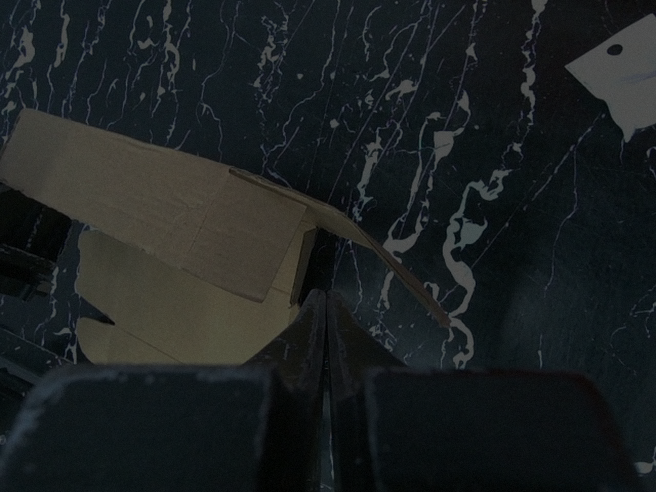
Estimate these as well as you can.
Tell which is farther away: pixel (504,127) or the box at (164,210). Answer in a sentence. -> Pixel (504,127) is further.
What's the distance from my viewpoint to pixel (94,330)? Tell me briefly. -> About 14.3 inches from the camera.
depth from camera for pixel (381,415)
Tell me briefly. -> Around 1.3 inches.
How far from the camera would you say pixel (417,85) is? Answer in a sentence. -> The depth is 10.8 inches.
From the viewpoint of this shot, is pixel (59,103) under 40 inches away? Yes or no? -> yes
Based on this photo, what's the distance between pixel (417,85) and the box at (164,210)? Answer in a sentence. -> It's about 7.4 inches.
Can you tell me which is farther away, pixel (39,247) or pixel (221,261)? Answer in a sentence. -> My answer is pixel (39,247).
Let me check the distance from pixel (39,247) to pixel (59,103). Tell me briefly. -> Somewhere around 8.3 inches.
